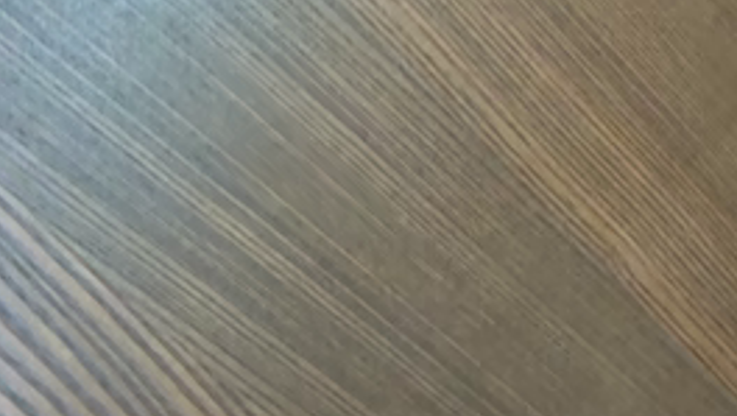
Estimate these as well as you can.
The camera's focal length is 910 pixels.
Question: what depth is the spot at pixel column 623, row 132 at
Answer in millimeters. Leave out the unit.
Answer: 329

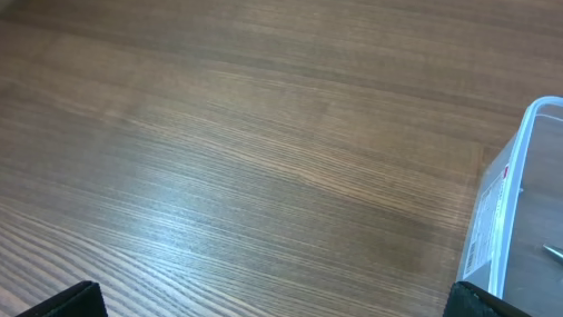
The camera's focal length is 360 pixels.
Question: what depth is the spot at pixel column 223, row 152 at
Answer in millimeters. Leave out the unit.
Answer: 369

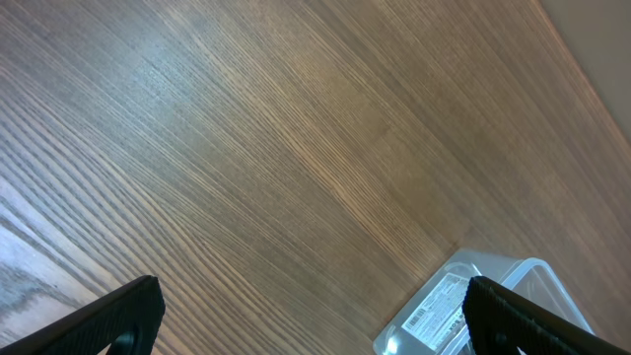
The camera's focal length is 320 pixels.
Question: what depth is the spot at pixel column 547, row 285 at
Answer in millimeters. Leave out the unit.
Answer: 312

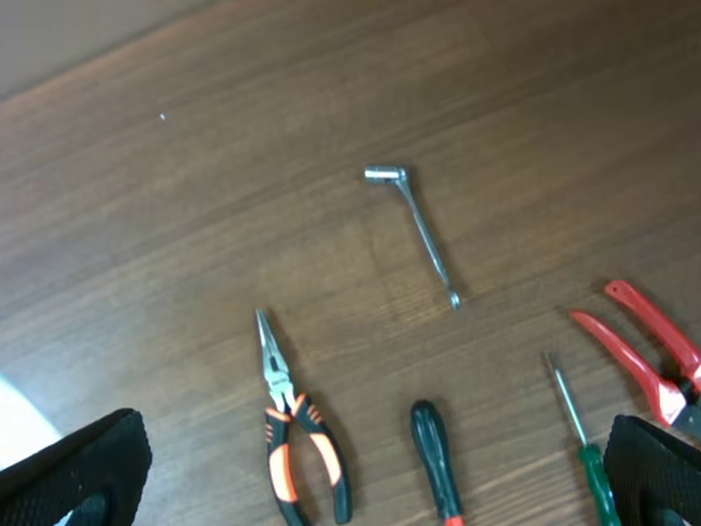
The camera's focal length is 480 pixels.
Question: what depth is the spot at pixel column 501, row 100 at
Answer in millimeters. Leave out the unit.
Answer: 402

